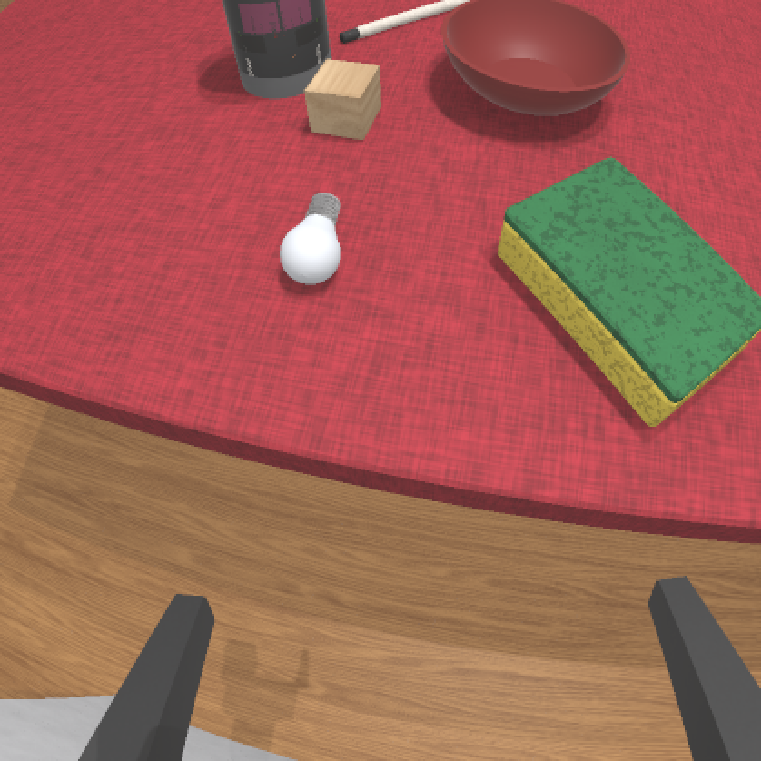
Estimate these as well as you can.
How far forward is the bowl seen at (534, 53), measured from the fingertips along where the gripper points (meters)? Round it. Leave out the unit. 0.31
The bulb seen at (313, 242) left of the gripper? yep
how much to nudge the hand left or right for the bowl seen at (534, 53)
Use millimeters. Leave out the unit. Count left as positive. -74
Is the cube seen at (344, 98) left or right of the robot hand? left
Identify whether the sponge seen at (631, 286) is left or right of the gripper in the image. right
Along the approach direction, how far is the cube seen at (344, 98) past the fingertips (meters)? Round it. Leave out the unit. 0.23
